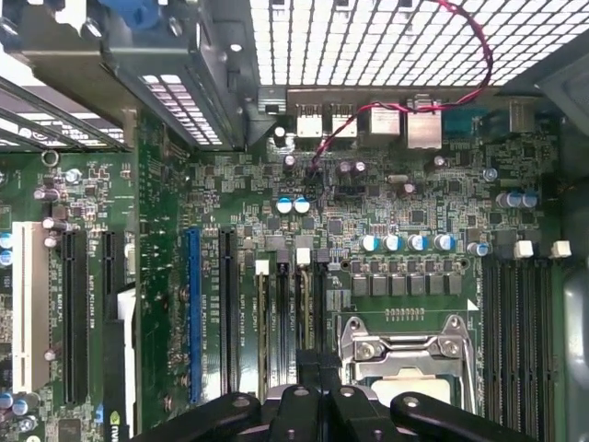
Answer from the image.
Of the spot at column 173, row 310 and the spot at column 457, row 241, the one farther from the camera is the spot at column 457, row 241.
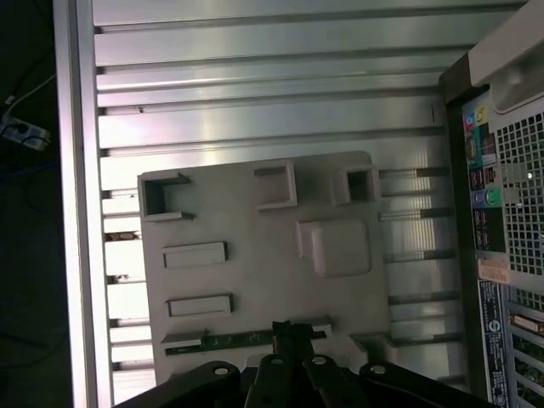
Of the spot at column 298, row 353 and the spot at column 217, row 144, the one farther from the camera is the spot at column 217, row 144.
